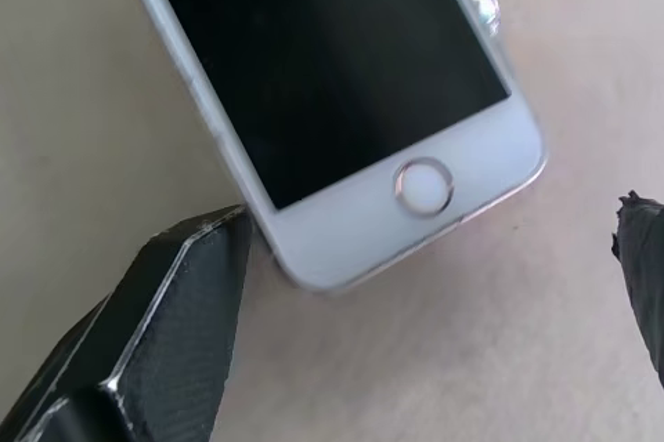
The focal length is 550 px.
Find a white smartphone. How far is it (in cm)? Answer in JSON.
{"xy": [379, 133], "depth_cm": 9.9}
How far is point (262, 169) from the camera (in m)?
0.091
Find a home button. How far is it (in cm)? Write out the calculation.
Pixel: (425, 188)
Edge pixels: (394, 187), (453, 187)
Apparent span = 453 - 394 = 59 px
Physical span ≈ 1.1 cm
Depth = focal length × physical span / apparent span = 550 × 1.1 / 59 = 10.3 cm
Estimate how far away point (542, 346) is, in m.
0.118
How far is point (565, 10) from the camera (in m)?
0.144
